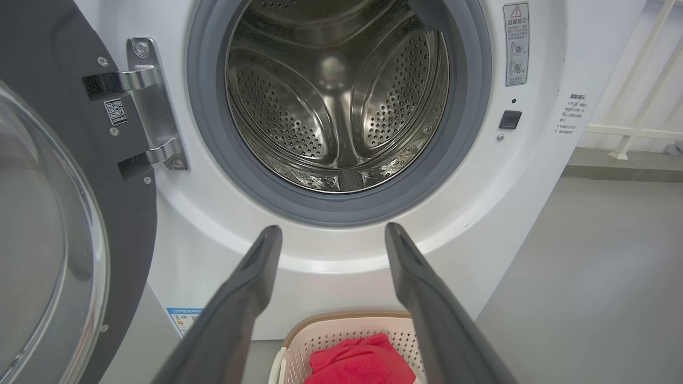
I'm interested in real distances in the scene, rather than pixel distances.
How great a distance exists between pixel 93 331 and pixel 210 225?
0.680ft

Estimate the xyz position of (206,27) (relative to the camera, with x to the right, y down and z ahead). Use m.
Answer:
(-0.133, -0.157, 0.251)

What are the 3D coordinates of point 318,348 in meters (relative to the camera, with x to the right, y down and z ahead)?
(-0.040, 0.280, 0.450)

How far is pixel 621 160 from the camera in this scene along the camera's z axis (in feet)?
4.35

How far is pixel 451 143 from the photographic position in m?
0.34

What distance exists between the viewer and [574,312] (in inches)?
24.74

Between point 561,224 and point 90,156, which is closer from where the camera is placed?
point 90,156

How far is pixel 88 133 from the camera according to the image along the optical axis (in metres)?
0.21

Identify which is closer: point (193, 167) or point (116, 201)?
point (116, 201)

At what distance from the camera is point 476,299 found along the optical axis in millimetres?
488

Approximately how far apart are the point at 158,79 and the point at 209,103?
2.11 inches

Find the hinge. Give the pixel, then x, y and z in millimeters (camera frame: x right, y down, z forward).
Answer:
[152,101], at (-202, -91, 271)

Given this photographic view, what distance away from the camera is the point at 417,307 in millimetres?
72

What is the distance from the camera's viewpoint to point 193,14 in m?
0.25

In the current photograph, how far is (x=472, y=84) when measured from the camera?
0.977ft

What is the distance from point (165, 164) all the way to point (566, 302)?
926 mm

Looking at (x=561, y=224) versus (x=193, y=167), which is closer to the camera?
(x=193, y=167)

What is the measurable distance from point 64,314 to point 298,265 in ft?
0.89
